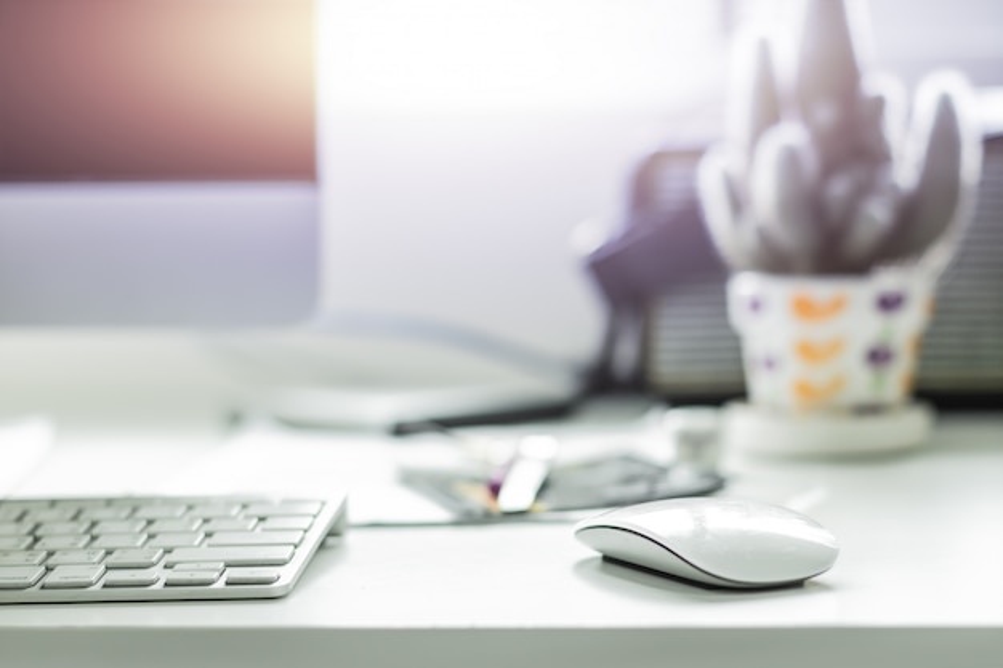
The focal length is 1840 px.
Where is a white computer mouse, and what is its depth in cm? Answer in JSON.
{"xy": [713, 542], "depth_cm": 61.0}
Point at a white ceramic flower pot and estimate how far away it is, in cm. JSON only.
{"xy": [830, 338], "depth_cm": 89.2}
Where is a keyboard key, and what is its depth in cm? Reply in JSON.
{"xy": [234, 555], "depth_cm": 62.1}
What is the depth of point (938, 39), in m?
1.193
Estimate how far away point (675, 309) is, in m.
1.057
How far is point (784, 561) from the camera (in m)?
0.610
